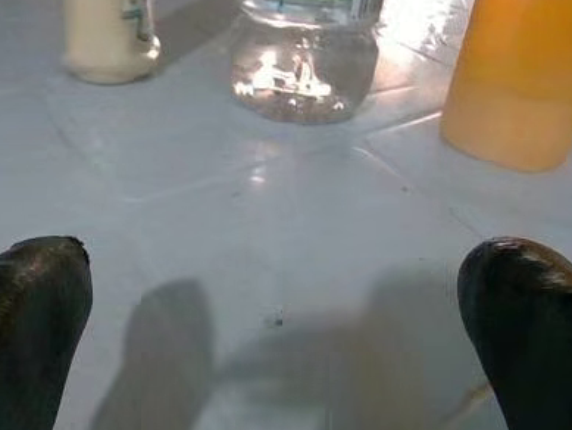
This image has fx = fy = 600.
What is the depth value of point <374, 398>, in centimeters? 13.7
If you measured straight from point <333, 190> to point <374, 398> with a ruler, what would you get, in centimeters? 9.4
Okay, point <144, 65> versus point <338, 273>: which one's closer to the camera? point <338, 273>
